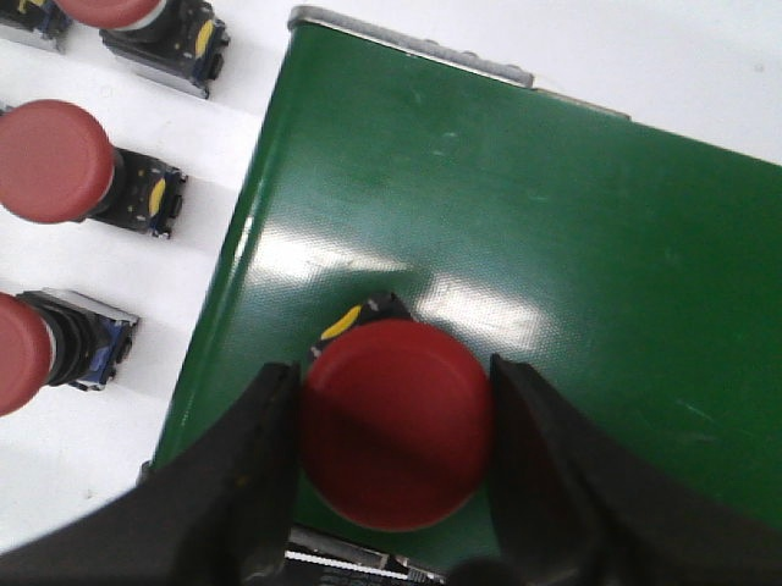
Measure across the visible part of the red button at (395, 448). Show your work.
Physical size ≈ 3.9 cm
Endpoints: (395, 316), (395, 531)
Size in the image = 531 - 316 = 215 px
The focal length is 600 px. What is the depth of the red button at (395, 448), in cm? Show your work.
Distance = focal length · physical size / size in the image = 600 · 3.9 / 215 = 10.9 cm
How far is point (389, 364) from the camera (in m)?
0.111
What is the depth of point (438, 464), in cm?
10.8
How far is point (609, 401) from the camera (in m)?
0.187
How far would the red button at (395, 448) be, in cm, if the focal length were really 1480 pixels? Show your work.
Distance = focal length · physical size / size in the image = 1480 · 3.9 / 215 = 26.8 cm
